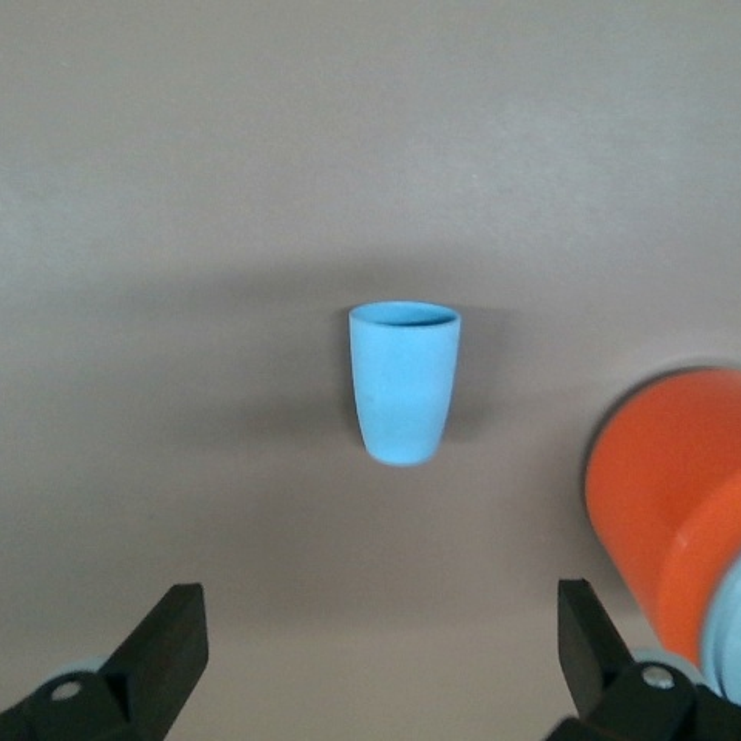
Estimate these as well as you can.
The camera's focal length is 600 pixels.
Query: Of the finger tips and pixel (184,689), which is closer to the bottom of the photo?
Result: pixel (184,689)
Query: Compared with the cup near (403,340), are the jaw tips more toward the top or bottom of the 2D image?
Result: bottom
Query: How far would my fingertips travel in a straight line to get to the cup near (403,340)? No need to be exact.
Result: around 0.24 meters
